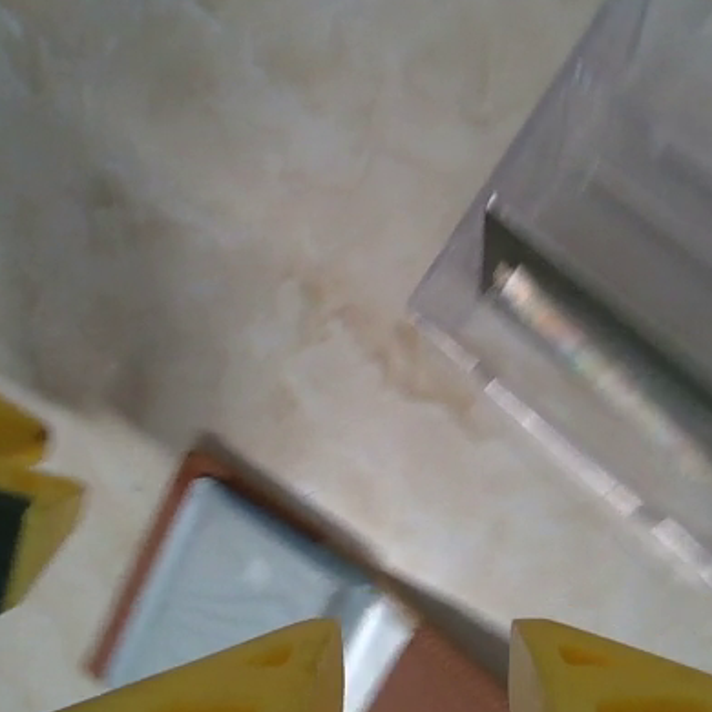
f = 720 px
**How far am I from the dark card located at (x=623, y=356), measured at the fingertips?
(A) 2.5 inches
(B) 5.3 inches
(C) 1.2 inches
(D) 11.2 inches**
B

